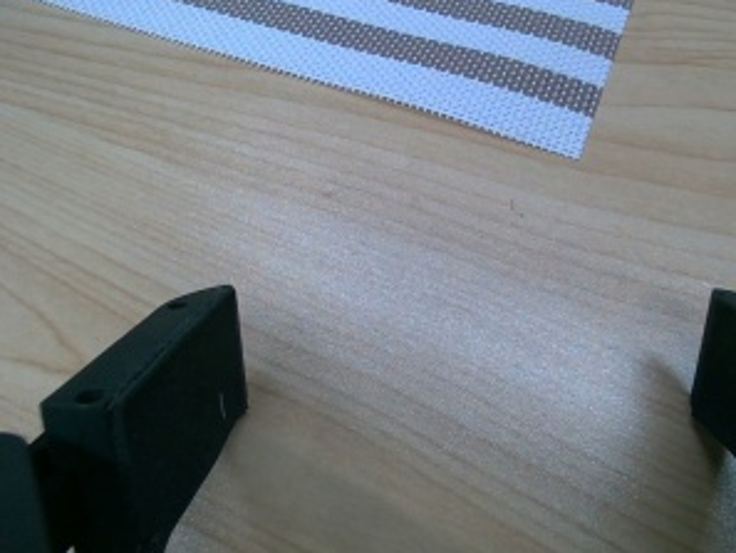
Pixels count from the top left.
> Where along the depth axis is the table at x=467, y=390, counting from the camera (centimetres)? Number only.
10.1
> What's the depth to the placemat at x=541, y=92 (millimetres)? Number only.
134
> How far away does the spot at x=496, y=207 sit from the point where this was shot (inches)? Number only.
4.7
